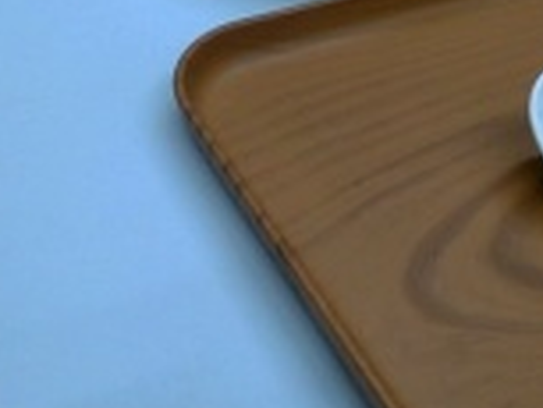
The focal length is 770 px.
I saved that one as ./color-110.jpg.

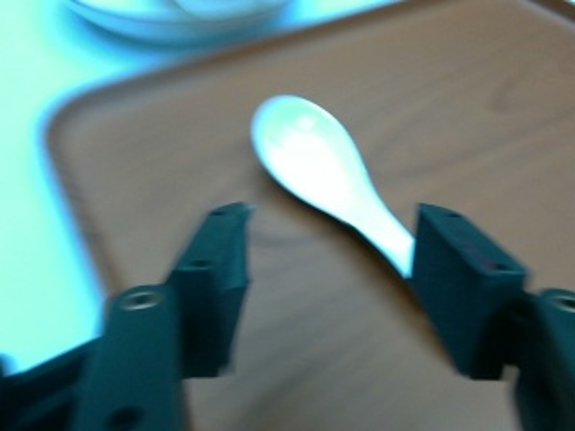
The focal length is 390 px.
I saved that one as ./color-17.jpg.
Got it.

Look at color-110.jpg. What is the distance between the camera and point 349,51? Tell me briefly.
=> Point 349,51 has a depth from the camera of 10.7 inches.
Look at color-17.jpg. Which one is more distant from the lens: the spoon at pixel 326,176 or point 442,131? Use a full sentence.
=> Between the spoon at pixel 326,176 and point 442,131, the greater distance from the camera belongs to point 442,131.
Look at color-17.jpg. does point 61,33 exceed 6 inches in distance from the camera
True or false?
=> true
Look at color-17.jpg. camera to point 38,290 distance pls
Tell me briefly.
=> The camera is separated from point 38,290 by 6.3 inches.
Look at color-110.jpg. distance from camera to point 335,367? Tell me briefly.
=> The range from the camera to point 335,367 is 7.4 inches.
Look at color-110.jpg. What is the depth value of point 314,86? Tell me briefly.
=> Point 314,86 lies at roughly 10.2 inches from the camera.
